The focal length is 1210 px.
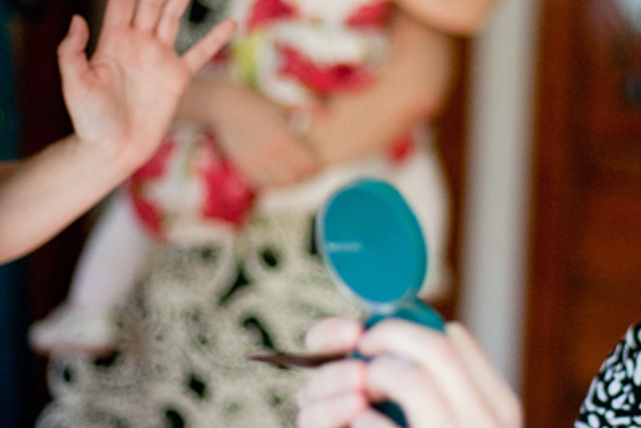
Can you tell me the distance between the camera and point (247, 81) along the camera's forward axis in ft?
7.80

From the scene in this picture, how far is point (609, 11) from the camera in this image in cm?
319

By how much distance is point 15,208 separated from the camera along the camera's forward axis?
1.31 m

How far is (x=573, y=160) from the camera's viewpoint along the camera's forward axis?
3257 millimetres

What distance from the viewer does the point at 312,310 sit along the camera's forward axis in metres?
2.34

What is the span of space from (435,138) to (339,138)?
106 centimetres

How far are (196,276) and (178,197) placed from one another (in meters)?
0.16

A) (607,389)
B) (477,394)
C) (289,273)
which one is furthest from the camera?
(289,273)

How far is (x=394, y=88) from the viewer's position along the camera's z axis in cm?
230

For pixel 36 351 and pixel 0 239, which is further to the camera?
pixel 36 351

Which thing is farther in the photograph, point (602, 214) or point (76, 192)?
point (602, 214)

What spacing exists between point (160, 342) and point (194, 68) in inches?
48.3

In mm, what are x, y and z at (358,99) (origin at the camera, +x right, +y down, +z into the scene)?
(74, -219, 2311)

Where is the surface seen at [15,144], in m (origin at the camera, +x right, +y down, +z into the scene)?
(-0.64, -0.15, 2.63)

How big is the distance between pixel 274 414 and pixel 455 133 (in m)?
1.17

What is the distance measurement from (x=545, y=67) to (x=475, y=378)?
2.57 m

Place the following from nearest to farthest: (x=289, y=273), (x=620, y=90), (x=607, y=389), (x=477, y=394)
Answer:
(x=477, y=394), (x=607, y=389), (x=289, y=273), (x=620, y=90)

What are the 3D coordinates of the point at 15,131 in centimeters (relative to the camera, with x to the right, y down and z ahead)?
(-64, -18, 264)

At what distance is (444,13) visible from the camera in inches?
91.7

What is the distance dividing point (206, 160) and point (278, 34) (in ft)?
0.90

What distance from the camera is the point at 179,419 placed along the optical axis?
2501mm

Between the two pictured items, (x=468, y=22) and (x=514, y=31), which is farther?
(x=514, y=31)

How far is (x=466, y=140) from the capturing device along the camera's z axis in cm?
331
